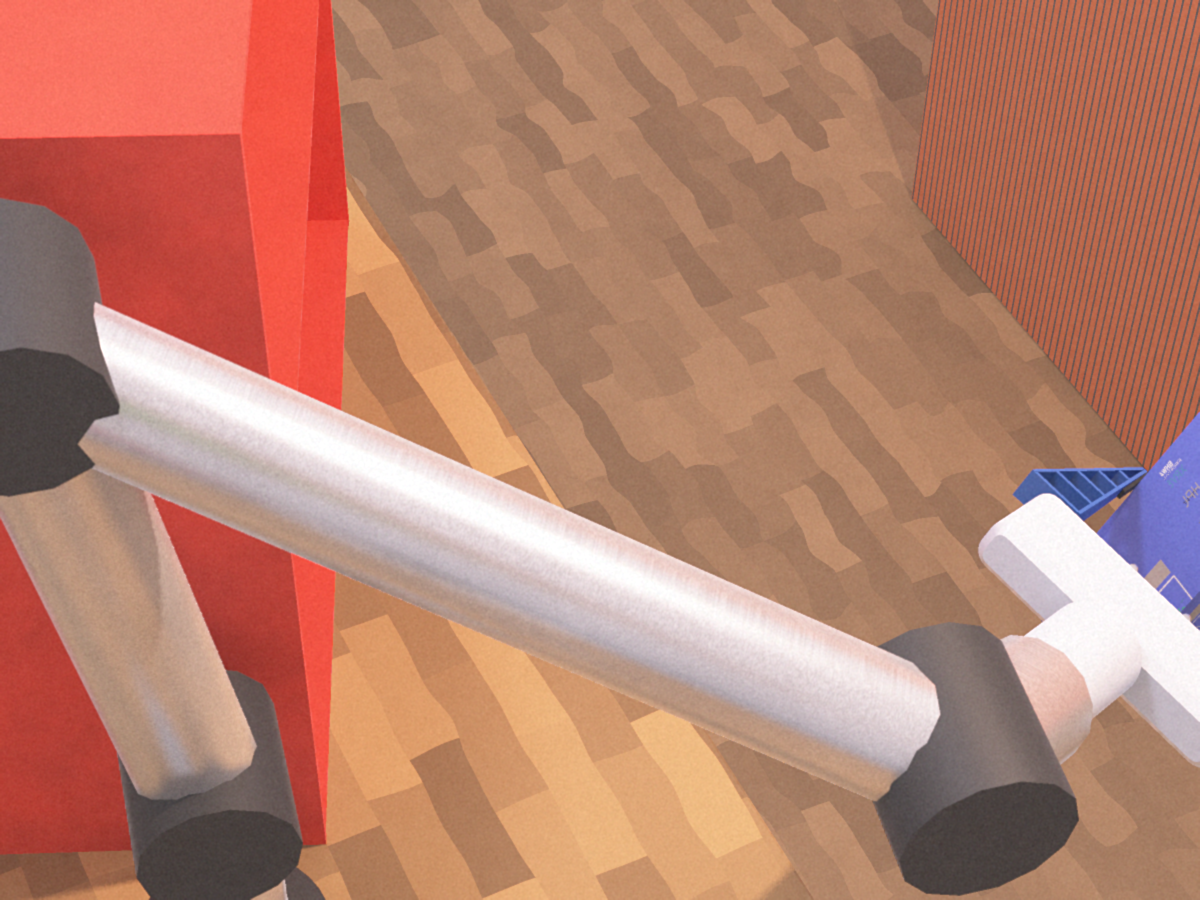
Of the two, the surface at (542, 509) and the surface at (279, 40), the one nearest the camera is the surface at (542, 509).
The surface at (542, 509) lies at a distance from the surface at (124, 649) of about 0.2 metres.
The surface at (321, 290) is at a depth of 1.6 metres.
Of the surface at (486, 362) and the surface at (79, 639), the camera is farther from the surface at (486, 362).
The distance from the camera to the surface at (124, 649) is 1.0 metres.
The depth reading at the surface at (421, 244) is 3.0 metres.
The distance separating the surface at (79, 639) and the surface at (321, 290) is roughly 0.6 metres.
